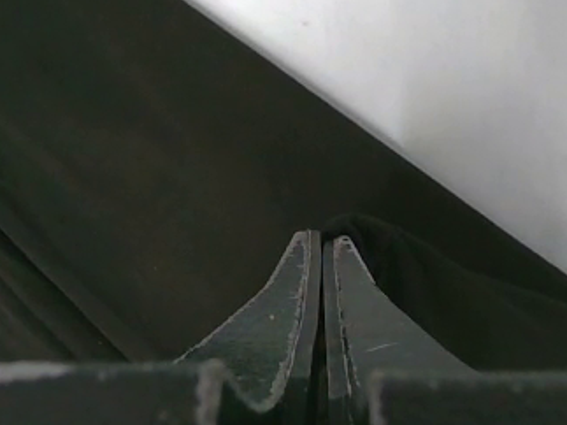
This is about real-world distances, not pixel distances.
Give an estimate of the distance between point (100,346) and point (539,194). Tell me briefly. Looks like 17.9cm.
Can you tell if point (71,324) is more than 60cm away from the camera? No.
Camera-wise, point (539,194) or point (100,346), which is closer? Tell me briefly. Point (539,194).
